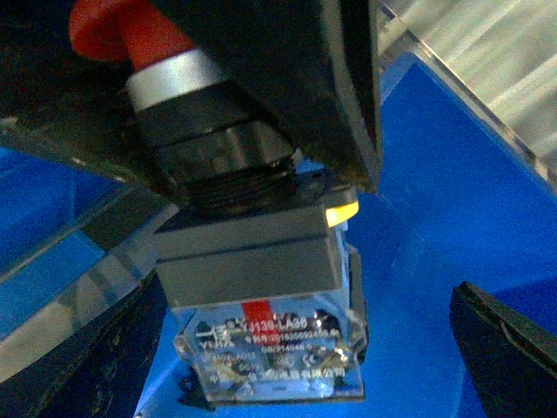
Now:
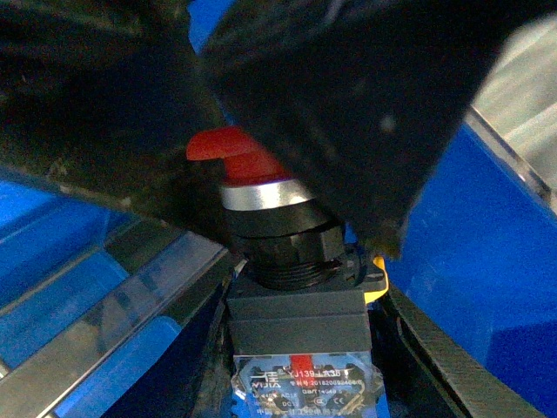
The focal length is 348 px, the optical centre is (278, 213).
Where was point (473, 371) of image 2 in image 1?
on the gripper
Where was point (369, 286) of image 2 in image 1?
moved
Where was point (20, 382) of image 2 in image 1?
out of view
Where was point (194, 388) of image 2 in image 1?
on the gripper
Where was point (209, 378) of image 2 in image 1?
on the gripper
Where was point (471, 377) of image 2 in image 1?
on the gripper
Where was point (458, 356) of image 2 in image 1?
on the gripper
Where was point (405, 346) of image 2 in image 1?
on the gripper
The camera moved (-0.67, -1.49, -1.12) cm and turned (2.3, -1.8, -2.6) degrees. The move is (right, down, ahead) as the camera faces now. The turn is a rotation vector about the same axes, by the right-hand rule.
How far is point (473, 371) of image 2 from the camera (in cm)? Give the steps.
Same point in image 1: it moves with the camera, so can't triangulate
Depth by eye ≈ 6.4 cm
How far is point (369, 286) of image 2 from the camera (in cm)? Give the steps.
Same point in image 1: it moved, so can't triangulate
Depth by eye ≈ 7.5 cm
